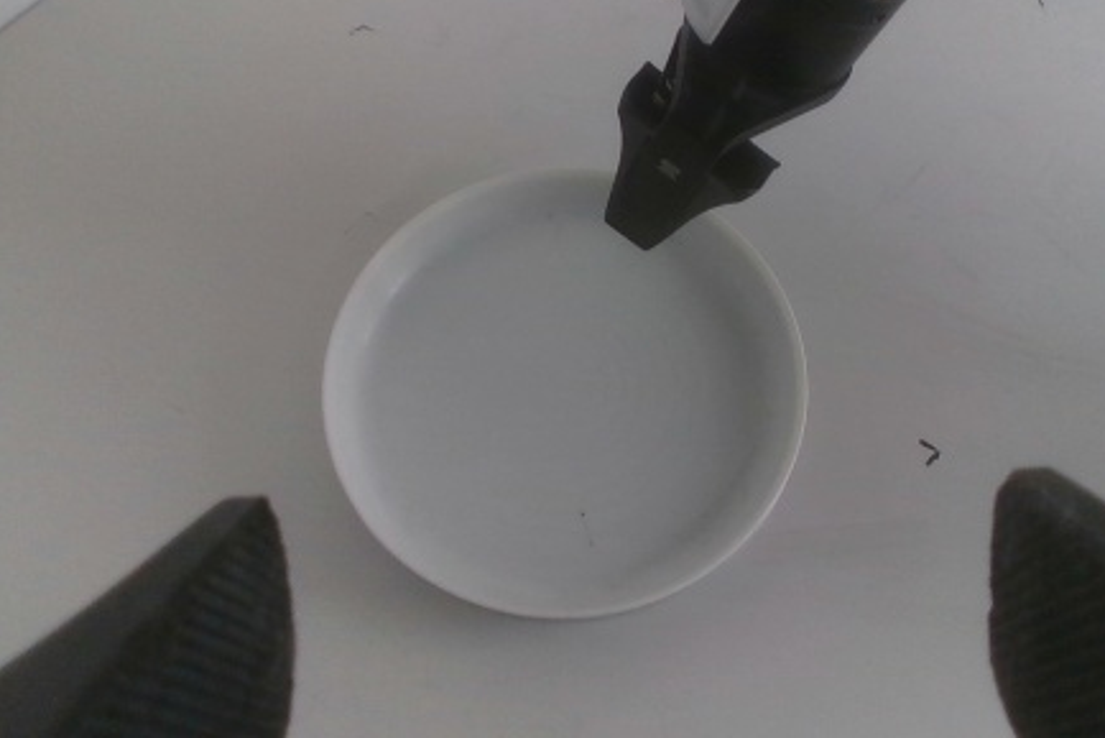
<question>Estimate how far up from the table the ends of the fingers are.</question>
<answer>0.321 metres</answer>
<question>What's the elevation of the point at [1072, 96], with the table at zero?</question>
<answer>0.000 metres</answer>
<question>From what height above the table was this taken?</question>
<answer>0.437 metres</answer>
